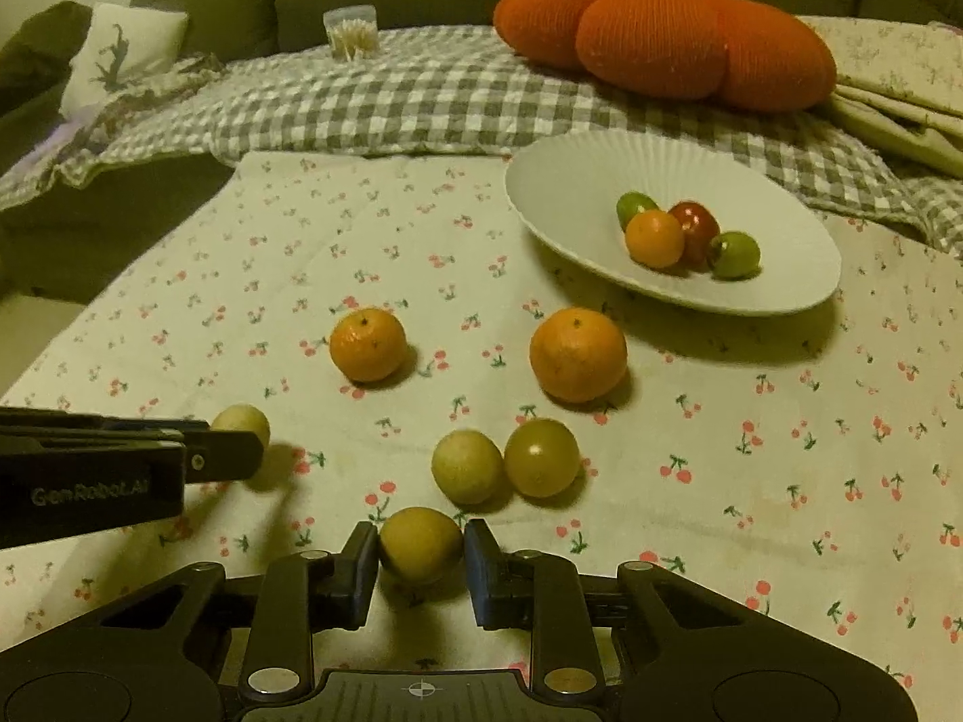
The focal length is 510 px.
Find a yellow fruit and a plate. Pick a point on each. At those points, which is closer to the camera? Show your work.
Yellow fruit: at (420, 545), depth ≈ 12.8 cm
Plate: at (565, 167), depth ≈ 29.5 cm
Compare the depths: 12.8 < 29.5
Closer to the camera: yellow fruit
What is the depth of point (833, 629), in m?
0.123
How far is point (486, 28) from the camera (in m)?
0.651
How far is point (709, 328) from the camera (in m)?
0.225
